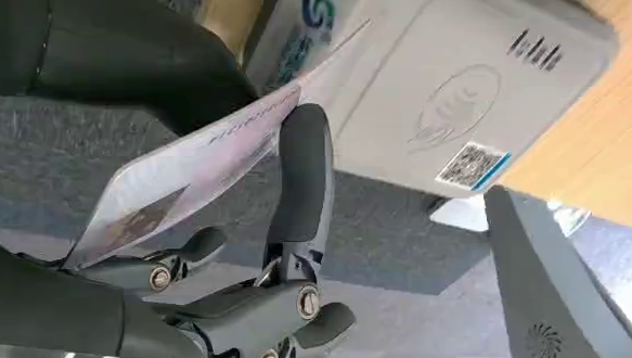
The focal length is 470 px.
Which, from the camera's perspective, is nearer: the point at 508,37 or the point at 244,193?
the point at 508,37

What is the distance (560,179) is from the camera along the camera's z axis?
27.7 cm

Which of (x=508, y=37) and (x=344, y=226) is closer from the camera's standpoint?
(x=508, y=37)

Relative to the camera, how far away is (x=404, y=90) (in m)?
0.17

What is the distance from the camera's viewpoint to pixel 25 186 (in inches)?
43.57

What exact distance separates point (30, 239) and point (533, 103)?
1.39 m

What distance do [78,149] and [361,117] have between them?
107.4 cm

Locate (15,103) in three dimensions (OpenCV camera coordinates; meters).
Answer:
(-0.645, -0.163, 0.950)

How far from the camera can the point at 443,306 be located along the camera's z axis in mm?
2115

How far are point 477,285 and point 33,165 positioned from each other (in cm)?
174.2

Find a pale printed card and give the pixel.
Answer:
(181,175)

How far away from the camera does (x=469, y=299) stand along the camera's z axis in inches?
83.56

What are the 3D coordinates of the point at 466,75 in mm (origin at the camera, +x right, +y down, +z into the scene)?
(52, -36, 170)

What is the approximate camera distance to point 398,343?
231.8 centimetres

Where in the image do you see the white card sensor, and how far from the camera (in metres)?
(462, 82), 0.173 metres

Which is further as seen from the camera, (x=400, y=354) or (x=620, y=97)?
(x=400, y=354)

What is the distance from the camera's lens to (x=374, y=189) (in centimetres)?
141.5

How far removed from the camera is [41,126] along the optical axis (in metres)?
1.00

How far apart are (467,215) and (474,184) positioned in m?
1.41
